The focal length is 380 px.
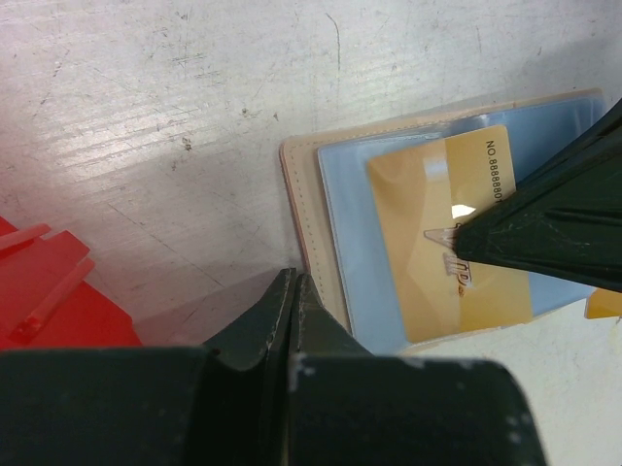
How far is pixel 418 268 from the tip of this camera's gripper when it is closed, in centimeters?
5.2

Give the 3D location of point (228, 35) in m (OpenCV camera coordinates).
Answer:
(-0.028, -0.070, 0.132)

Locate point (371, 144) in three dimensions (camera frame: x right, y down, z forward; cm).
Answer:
(2.5, -3.7, 15.0)

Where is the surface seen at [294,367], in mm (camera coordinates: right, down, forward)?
(-1, 11, 32)

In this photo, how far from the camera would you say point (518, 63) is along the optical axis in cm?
17.5

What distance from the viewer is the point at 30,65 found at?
0.114 meters

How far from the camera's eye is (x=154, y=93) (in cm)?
12.7

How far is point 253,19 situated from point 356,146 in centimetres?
5.8

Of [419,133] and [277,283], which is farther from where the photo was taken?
[419,133]

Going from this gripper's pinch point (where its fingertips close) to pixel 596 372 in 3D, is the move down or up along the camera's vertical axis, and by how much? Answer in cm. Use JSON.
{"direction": "down", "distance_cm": 6.4}

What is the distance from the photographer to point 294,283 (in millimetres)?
128

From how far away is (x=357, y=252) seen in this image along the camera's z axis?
0.155 meters

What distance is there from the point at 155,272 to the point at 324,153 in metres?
0.075

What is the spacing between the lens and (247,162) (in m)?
0.140

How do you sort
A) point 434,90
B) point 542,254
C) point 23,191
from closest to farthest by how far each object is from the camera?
point 23,191, point 542,254, point 434,90

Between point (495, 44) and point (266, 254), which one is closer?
point (266, 254)

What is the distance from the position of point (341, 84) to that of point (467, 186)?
64mm

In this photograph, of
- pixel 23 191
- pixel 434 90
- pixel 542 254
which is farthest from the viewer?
pixel 434 90

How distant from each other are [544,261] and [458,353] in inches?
2.75

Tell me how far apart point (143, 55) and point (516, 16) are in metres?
0.160

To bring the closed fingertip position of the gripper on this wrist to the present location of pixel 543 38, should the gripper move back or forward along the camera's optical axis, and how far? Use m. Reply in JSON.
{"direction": "forward", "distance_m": 0.028}

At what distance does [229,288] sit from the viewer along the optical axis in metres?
0.145

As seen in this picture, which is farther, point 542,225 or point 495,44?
point 495,44

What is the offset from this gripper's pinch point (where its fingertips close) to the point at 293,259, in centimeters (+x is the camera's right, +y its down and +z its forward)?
(-0.1, -0.8, 0.2)

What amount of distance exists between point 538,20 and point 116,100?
18.5cm

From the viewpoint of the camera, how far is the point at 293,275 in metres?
0.140

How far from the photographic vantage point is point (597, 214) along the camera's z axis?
12.9 cm
